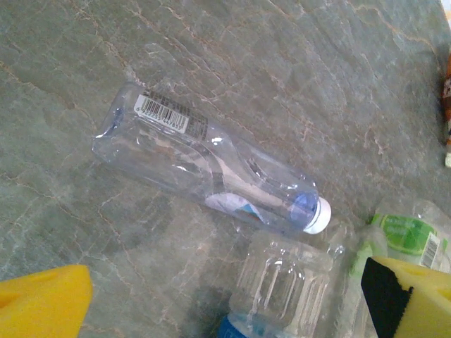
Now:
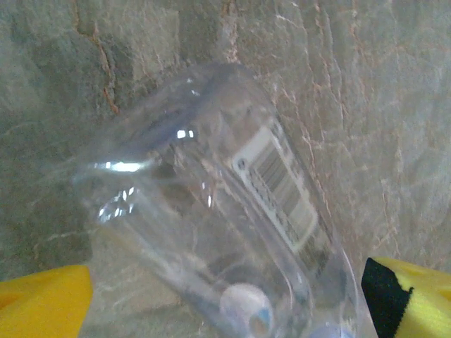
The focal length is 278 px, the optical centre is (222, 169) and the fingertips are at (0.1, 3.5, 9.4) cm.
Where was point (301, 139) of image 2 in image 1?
[201, 101]
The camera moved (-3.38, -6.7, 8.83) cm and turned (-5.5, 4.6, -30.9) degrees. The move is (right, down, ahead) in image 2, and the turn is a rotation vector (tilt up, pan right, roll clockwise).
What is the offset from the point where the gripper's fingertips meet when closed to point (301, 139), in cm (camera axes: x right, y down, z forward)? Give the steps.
Same point in image 1: (201, 101)
Lens distortion: small
Corrected for the turn = (201, 101) rotated by (5.5, -4.6, 30.9) degrees = (225, 66)
Parallax in x = 225 - 301 = -76 px
Pixels from centre = 225 - 222 = 3 px
Depth = (focal length × move right - pixels from centre × move ahead) / parallax = (278 × (-3.38) - 3 × 8.83) / (-76) = (-939.64 - 26.49) / (-76) = -966.13 / (-76) = 12.7 cm
Right of the camera = (x - centre x) × depth / focal length = (301 - 222) × 12.7 / 278 = 3.6 cm
Down from the camera = (y - centre y) × depth / focal length = (139 - 169) × 12.7 / 278 = -1.4 cm
Offset = (right, down, depth) - fingertips = (3.6, -1.4, 12.7) - (0.1, 3.5, 9.4) = (3.5, -4.9, 3.3) cm
Would closing now pinch that exact spot? no
